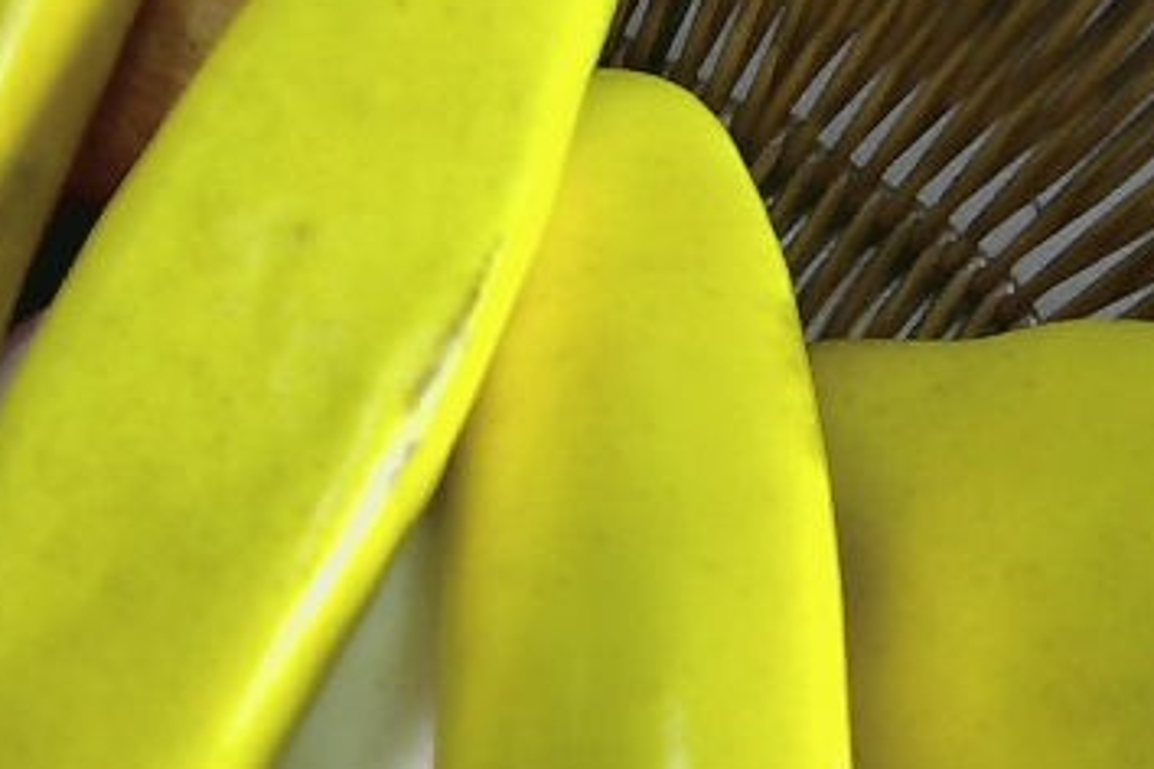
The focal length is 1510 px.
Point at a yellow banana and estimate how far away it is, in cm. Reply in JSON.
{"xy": [226, 421], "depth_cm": 11.9}
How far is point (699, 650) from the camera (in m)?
0.122
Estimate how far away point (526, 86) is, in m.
0.137
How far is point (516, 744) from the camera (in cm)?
12.3
